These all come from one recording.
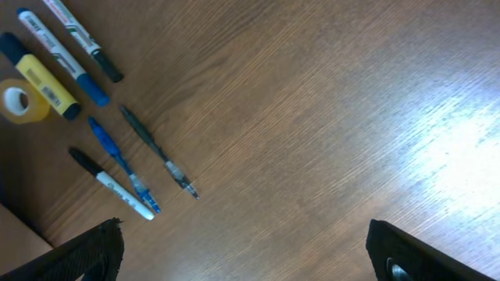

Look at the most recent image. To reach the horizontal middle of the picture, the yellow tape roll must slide right.
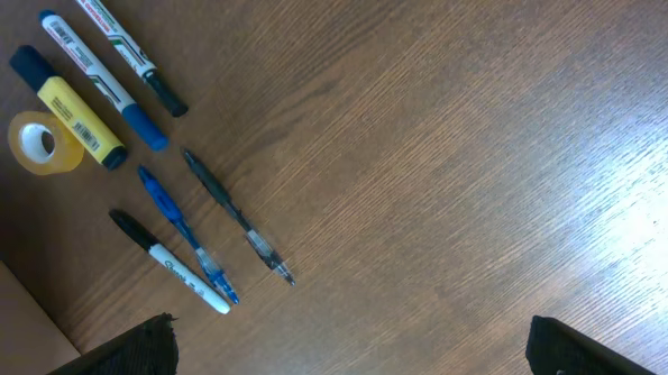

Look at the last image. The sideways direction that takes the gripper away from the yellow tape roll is right.
